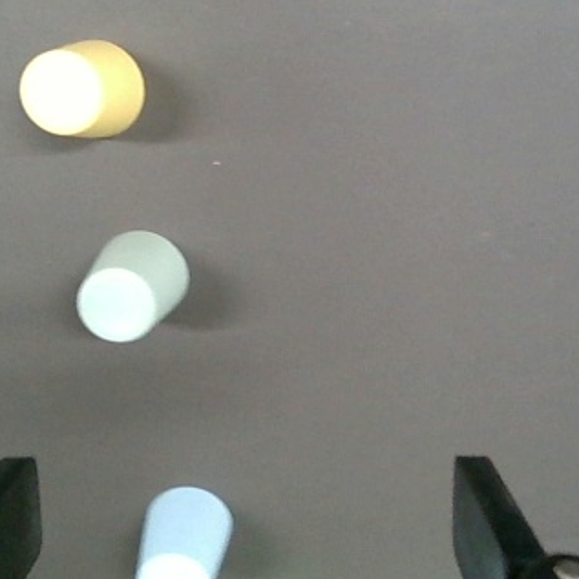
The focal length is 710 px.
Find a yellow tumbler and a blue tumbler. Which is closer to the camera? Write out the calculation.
Yellow tumbler: at (79, 90), depth ≈ 47.2 cm
Blue tumbler: at (181, 552), depth ≈ 55.8 cm
Depths: 47.2 < 55.8
Closer: yellow tumbler
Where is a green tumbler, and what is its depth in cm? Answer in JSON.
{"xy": [132, 289], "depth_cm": 50.0}
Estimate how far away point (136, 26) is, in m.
0.545
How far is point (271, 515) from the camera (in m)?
0.640
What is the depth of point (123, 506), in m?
0.639
